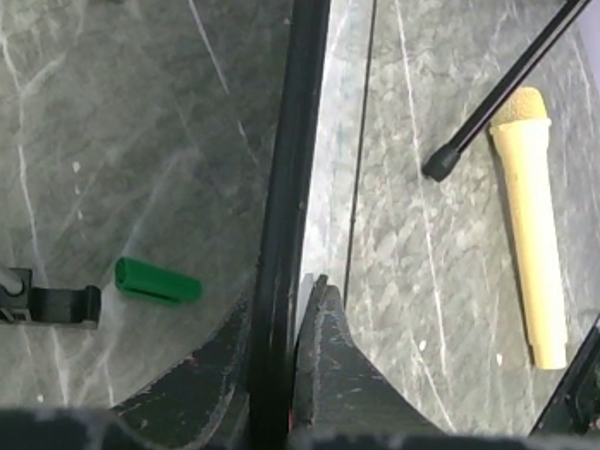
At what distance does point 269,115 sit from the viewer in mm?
379

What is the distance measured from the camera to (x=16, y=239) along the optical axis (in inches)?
10.39

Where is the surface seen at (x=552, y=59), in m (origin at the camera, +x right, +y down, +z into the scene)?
(0.273, -0.179, 0.717)

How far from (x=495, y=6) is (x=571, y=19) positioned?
0.180m

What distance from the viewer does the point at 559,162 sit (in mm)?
683

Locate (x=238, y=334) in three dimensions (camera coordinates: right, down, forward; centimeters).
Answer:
(-1.0, 1.8, 10.9)

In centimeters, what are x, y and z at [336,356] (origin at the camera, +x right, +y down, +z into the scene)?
(0.5, 1.9, 9.9)

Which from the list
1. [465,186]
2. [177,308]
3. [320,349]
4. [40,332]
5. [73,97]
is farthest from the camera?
[465,186]

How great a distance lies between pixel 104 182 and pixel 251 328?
20.5 cm

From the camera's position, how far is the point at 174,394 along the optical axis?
0.278 ft

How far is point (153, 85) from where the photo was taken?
32.4cm

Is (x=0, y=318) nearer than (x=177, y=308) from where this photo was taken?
Yes

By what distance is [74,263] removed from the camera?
28.0 cm

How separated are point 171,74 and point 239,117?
1.80 inches

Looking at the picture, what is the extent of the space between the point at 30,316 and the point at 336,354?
175 millimetres

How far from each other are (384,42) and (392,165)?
0.091 metres

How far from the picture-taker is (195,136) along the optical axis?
337 millimetres

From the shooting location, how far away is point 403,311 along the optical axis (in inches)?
17.39

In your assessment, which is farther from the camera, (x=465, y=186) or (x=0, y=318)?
(x=465, y=186)

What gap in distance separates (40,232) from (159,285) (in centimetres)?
5.6

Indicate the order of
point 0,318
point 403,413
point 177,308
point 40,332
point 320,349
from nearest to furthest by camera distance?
point 403,413, point 320,349, point 0,318, point 40,332, point 177,308

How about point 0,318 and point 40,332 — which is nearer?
point 0,318

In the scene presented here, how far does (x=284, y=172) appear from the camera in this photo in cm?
11.2
